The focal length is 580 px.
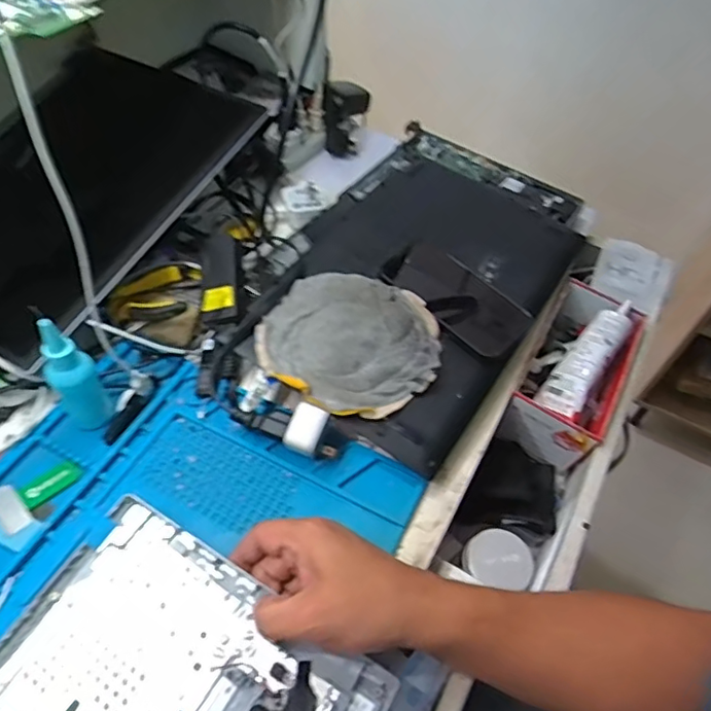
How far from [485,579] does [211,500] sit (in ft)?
0.780

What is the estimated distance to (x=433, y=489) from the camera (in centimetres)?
49.4

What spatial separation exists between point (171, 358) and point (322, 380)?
0.510ft

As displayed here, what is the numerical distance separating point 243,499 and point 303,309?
0.178m

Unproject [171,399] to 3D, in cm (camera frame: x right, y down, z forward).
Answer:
(-16.8, 4.0, 53.1)

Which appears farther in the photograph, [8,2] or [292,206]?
[292,206]

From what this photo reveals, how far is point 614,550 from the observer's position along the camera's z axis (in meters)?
1.227

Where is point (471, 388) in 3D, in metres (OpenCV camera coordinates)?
(0.106, 0.030, 0.529)

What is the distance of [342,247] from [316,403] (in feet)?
0.639

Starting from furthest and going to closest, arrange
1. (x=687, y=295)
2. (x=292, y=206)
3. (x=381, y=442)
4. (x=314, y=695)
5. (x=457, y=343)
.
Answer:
(x=687, y=295) → (x=292, y=206) → (x=457, y=343) → (x=381, y=442) → (x=314, y=695)

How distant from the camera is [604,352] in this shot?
1.923 ft

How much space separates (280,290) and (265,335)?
56mm

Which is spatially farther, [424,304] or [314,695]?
[424,304]

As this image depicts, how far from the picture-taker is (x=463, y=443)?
1.696ft

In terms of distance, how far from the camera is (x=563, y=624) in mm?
378

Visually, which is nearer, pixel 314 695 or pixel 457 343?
pixel 314 695

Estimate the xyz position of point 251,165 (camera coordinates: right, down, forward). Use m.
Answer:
(-0.133, -0.243, 0.741)

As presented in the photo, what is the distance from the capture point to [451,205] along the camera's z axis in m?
0.634

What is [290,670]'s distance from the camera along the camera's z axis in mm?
384

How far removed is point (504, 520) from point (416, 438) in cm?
12.4

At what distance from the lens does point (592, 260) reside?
2.387 feet

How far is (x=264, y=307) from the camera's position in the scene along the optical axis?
550 millimetres

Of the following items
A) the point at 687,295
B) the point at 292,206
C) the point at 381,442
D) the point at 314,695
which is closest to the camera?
the point at 314,695
